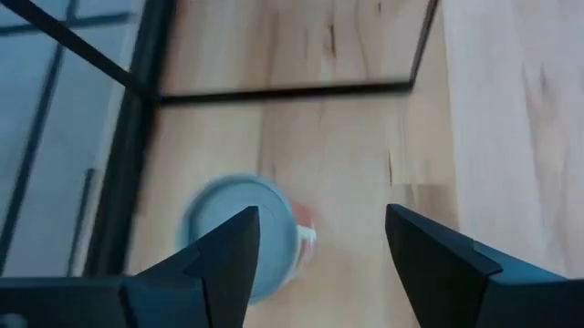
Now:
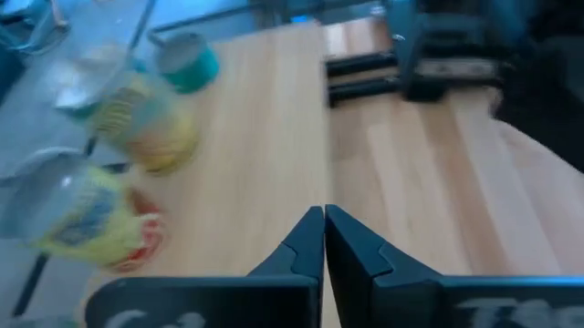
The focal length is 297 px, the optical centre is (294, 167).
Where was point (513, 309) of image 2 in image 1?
on the gripper
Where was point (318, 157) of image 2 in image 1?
out of view
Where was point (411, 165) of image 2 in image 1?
out of view
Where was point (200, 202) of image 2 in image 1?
out of view
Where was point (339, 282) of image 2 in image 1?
on the gripper
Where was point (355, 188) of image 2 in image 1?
out of view
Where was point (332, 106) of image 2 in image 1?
out of view
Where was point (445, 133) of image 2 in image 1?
out of view
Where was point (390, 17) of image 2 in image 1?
out of view
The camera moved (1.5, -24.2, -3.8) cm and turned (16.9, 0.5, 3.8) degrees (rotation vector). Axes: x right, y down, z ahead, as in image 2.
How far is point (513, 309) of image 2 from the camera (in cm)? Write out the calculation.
Match in image 1: it moves with the camera, so can't triangulate
Depth by eye ~ 3.6 cm
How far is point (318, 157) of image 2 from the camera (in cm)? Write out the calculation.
Match in image 1: out of view, so can't triangulate
Depth by eye ~ 23.5 cm
